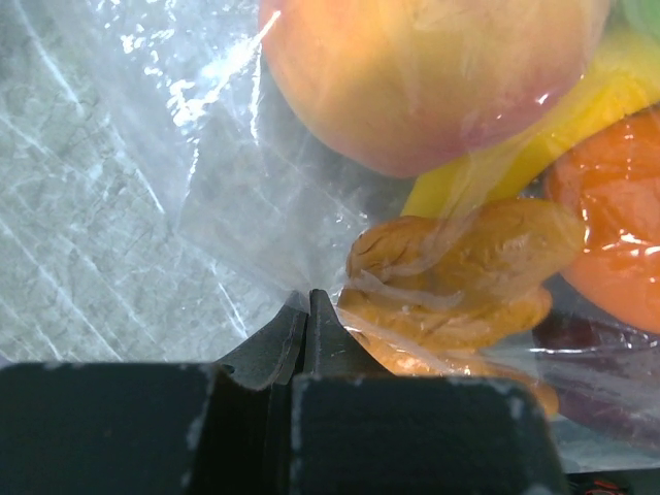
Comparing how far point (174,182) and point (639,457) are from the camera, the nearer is point (174,182).
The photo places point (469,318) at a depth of 15 cm.
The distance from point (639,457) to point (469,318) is 19 cm.
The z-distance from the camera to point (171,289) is 23 cm.
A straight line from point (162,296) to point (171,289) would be 1 cm long.
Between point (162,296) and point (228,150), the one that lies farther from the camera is point (162,296).
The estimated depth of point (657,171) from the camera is 12 cm.
